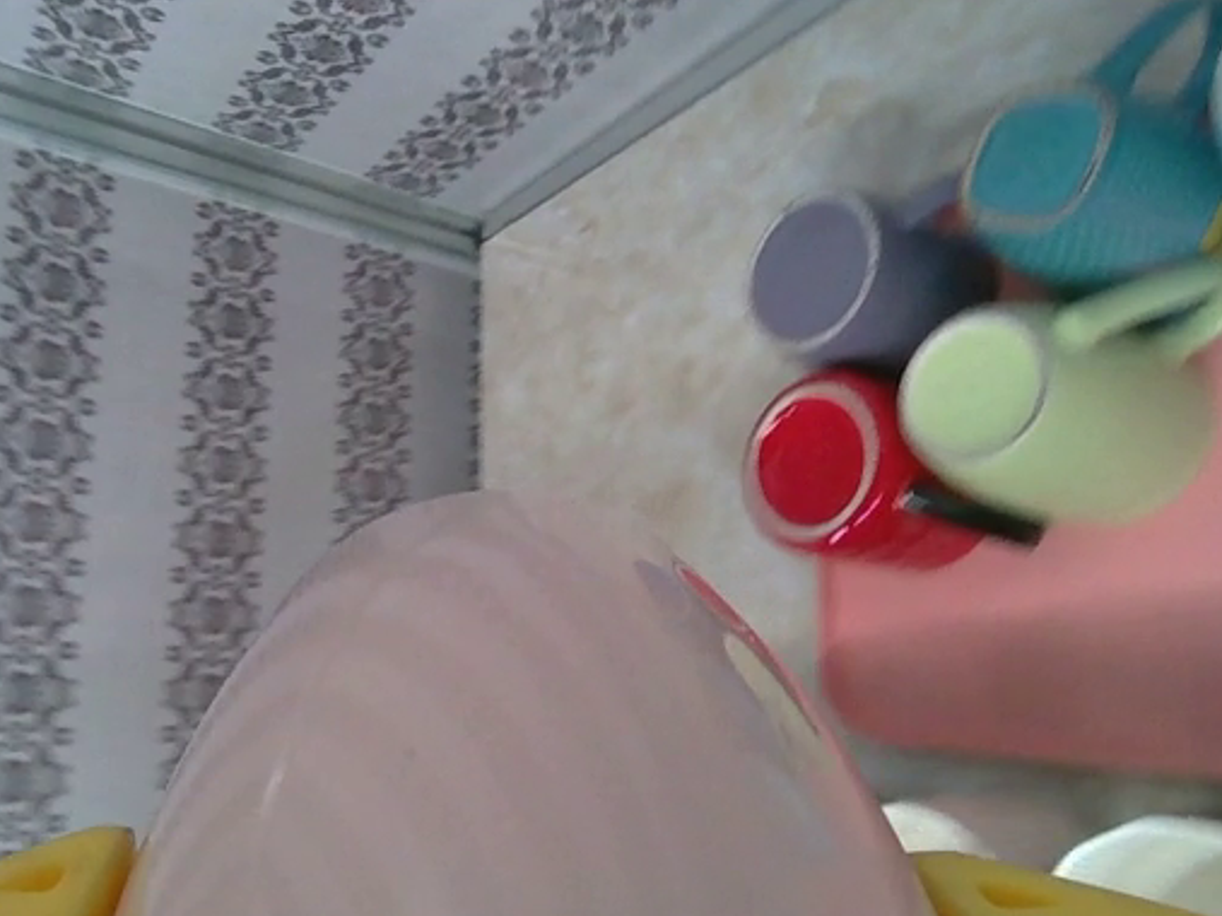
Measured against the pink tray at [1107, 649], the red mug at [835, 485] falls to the left in the image.
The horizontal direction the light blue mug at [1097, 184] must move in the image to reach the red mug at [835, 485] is left.
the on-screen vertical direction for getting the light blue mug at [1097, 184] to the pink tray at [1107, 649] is down
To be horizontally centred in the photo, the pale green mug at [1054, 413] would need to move left.
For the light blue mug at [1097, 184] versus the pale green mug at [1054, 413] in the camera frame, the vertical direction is up.
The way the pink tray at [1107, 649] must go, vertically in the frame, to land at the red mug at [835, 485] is up.
